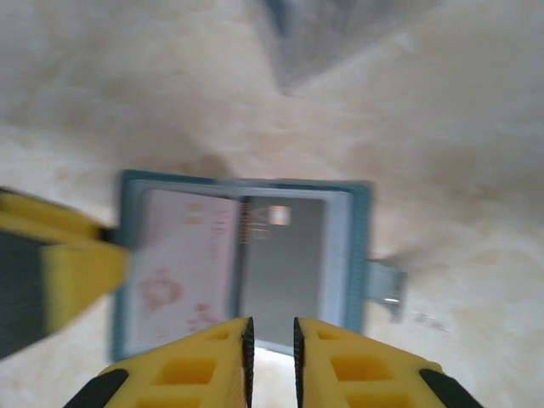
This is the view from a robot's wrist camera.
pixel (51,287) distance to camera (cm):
12.4
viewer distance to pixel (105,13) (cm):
26.8
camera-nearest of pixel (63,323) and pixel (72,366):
pixel (63,323)
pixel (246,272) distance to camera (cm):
20.4
